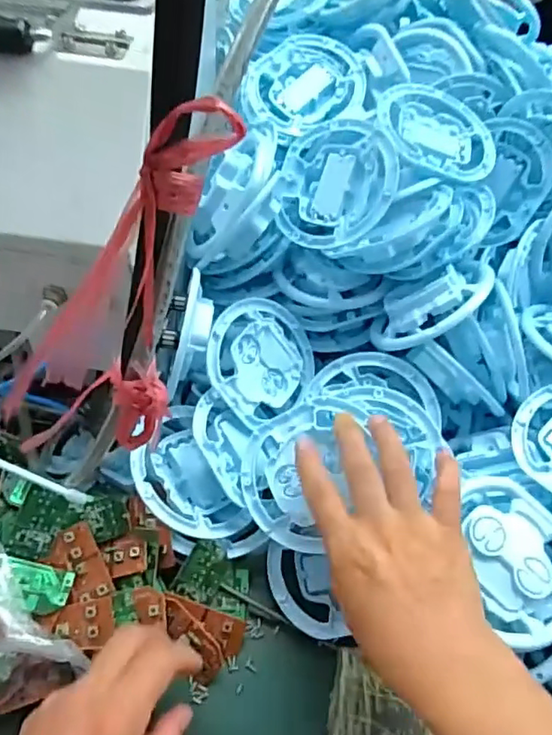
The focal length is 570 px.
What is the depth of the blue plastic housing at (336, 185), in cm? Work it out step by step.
Opposite edges: (336, 120), (336, 250)
Physical size ≈ 10.4 cm
Apparent size = 250 - 120 = 130 px
Depth = focal length * physical size / apparent size = 570 * 10.4 / 130 = 45.6 cm
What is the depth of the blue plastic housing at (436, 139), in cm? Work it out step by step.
Opposite edges: (377, 103), (495, 162)
Physical size ≈ 11.2 cm
Apparent size = sqrt((495 - 377)^2 + (162 - 103)^2) = 132 px
Depth = focal length * physical size / apparent size = 570 * 11.2 / 132 = 48.4 cm
